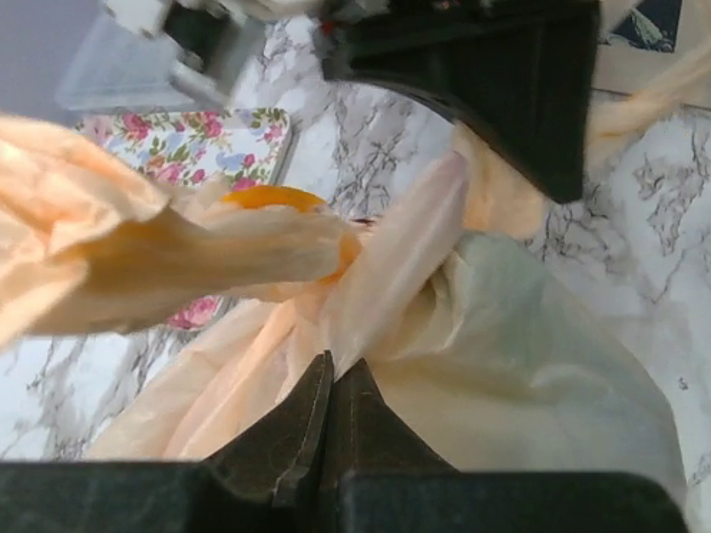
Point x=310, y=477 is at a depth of 7 centimetres.
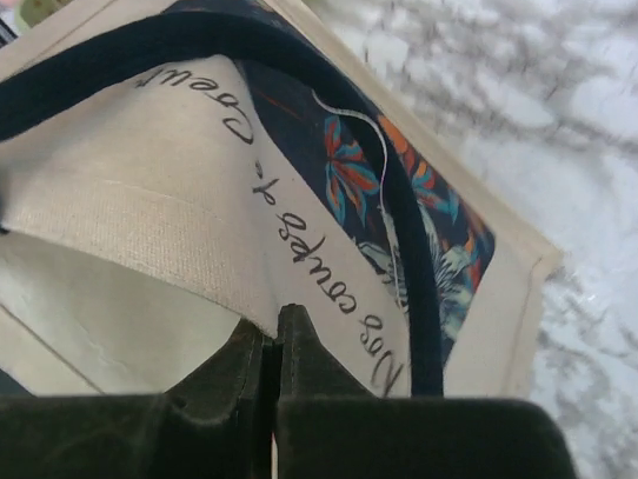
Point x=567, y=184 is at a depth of 40 centimetres.
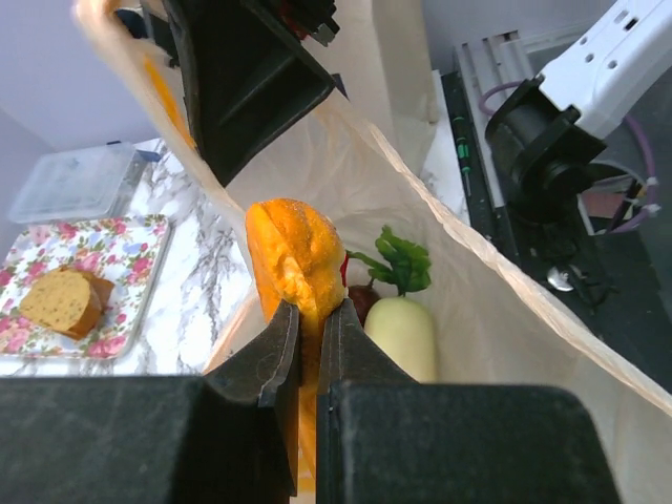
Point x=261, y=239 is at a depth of 13 centimetres.
